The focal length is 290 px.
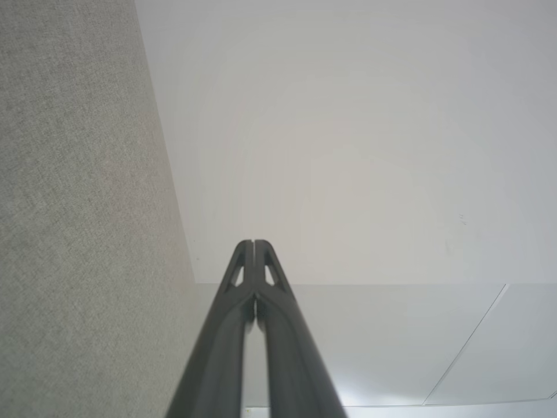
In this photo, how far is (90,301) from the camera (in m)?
0.197

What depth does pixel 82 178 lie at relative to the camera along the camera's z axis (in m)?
0.188

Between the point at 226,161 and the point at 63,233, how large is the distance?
1.078 feet

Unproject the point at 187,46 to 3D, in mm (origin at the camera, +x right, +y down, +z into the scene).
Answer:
(-134, -238, 396)

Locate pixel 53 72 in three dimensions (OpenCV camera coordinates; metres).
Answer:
(-0.141, -0.085, 0.161)

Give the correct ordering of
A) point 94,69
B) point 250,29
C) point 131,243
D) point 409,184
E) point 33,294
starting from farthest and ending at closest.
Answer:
point 409,184 → point 250,29 → point 131,243 → point 94,69 → point 33,294

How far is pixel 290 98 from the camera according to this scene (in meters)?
0.428

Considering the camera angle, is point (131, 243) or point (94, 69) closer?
point (94, 69)

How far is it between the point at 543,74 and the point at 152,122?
0.573m

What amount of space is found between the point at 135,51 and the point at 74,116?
0.152m

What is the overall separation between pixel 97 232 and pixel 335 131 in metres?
0.365

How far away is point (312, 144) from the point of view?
46.9 cm

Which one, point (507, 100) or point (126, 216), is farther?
point (507, 100)

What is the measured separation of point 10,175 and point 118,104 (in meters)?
0.132

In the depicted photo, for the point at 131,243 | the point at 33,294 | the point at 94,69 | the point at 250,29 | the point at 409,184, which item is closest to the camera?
the point at 33,294

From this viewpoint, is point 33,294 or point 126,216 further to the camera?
point 126,216

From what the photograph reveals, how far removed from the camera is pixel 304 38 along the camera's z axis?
1.287 ft

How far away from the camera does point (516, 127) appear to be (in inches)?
18.38

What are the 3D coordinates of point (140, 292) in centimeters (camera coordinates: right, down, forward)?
(-13.9, 8.4, 27.6)

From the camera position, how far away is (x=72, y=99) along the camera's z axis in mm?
179

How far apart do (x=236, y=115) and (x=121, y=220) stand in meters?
0.261

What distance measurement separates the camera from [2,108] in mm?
127

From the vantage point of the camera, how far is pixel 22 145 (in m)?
0.140
